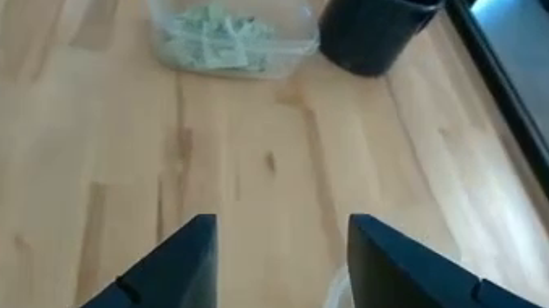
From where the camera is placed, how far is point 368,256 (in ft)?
0.30

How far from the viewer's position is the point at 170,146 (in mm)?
373

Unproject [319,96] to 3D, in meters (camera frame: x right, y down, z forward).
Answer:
(0.040, -0.051, 0.476)

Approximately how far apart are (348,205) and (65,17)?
272 millimetres

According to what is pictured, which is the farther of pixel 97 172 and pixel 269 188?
pixel 269 188

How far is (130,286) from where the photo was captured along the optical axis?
7.2 cm

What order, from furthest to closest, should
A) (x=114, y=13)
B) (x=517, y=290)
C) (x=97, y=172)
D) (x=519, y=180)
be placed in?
(x=519, y=180), (x=114, y=13), (x=517, y=290), (x=97, y=172)

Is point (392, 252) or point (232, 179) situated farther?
point (232, 179)

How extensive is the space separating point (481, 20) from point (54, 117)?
9.718 feet

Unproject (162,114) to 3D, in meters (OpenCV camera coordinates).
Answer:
(-0.084, -0.030, 0.391)

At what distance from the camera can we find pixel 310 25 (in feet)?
1.69

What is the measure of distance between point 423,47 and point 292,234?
13.25 inches

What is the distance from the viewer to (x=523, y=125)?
0.55 metres

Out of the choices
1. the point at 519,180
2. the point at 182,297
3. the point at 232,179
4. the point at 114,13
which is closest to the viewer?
the point at 182,297

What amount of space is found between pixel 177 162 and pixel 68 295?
0.12 metres

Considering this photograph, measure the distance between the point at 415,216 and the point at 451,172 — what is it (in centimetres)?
7.8

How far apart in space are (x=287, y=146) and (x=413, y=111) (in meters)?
0.16

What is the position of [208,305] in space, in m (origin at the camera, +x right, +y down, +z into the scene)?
(-0.011, 0.026, 0.089)

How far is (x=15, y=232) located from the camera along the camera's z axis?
289 mm

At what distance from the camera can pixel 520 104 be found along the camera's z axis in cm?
56.6

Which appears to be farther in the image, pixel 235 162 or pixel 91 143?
pixel 235 162

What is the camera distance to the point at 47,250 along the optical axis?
0.950 ft

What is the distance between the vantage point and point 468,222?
43.8cm
